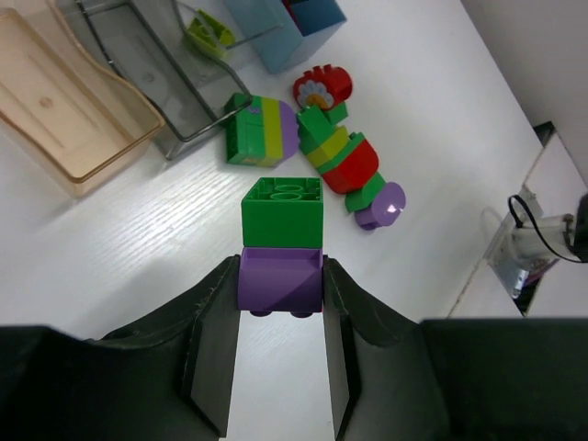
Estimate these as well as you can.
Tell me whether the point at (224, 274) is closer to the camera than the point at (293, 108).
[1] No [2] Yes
2
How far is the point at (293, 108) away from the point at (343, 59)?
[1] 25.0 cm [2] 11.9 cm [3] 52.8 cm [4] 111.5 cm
2
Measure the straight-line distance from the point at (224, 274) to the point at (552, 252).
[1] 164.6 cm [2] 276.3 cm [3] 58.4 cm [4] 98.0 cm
3
